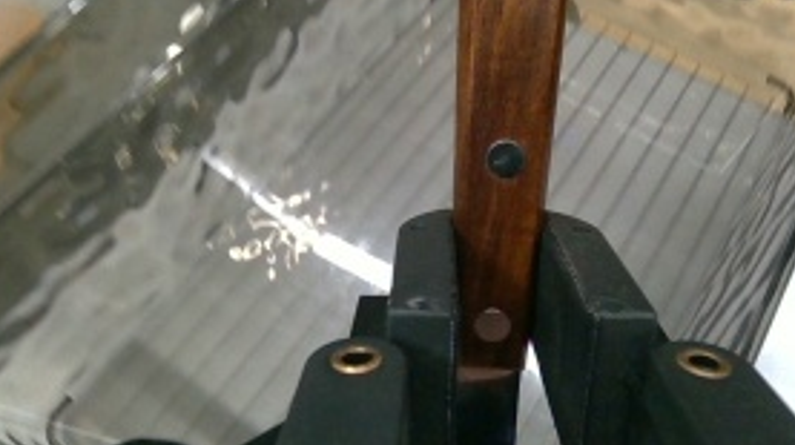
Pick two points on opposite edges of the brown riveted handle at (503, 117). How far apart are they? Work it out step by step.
True size ~ 1.2 cm
Edge pixels: (456, 115), (551, 120)
Size in pixels = sqrt((551 - 456)**2 + (120 - 115)**2) = 95 px
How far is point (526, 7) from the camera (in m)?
0.075
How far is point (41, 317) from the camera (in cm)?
16.6
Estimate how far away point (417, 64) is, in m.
0.252
